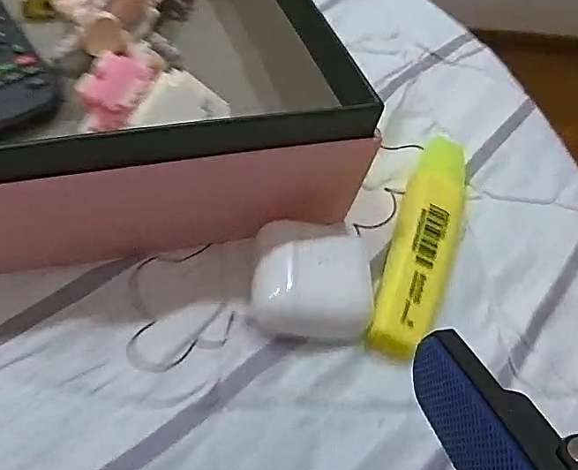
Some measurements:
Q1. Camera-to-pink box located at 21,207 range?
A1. 0.146 m

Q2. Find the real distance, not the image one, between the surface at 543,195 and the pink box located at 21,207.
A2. 0.232 m

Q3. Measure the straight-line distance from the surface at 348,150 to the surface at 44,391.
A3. 0.125 m

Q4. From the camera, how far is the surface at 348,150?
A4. 0.180 m

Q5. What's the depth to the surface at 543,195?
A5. 0.251 m

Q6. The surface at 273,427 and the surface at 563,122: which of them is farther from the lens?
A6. the surface at 563,122

